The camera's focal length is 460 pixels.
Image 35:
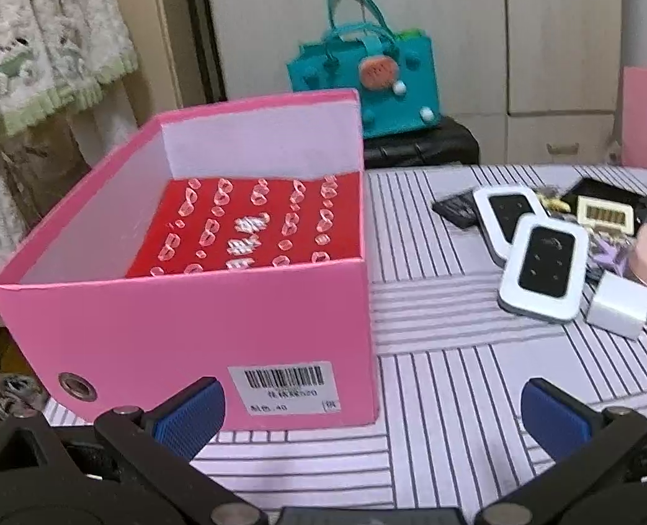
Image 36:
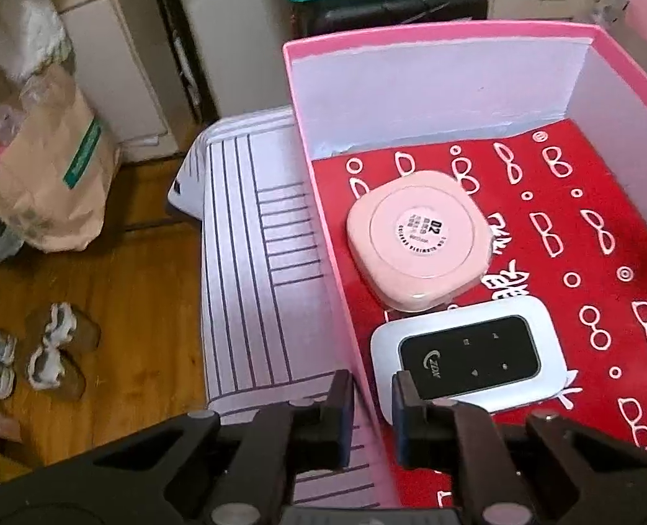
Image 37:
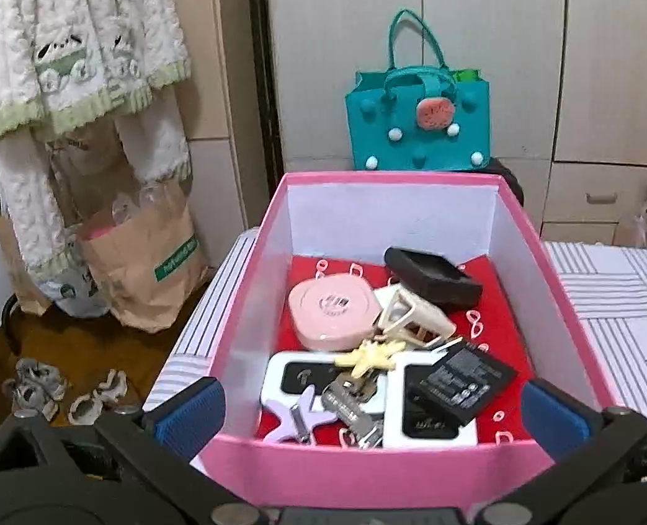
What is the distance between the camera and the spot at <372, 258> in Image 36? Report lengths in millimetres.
Approximately 243 mm

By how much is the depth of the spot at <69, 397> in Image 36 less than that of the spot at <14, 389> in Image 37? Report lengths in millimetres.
215 mm

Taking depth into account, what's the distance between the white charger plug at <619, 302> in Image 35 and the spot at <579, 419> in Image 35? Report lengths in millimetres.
Approximately 218 mm

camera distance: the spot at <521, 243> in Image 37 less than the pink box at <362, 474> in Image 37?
No

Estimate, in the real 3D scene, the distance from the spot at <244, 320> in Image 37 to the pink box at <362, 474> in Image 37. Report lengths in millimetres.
Approximately 136 mm

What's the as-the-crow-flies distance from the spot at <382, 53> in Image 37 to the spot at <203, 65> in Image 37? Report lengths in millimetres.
Approximately 495 mm

